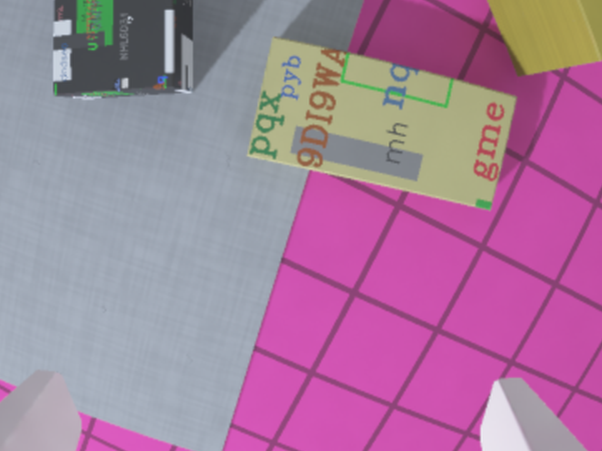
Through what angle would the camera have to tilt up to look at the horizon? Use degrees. 79
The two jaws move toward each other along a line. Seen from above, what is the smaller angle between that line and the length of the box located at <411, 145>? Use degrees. 13
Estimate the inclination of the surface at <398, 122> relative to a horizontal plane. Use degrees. 0
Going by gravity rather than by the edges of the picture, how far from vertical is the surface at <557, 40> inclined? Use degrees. 0
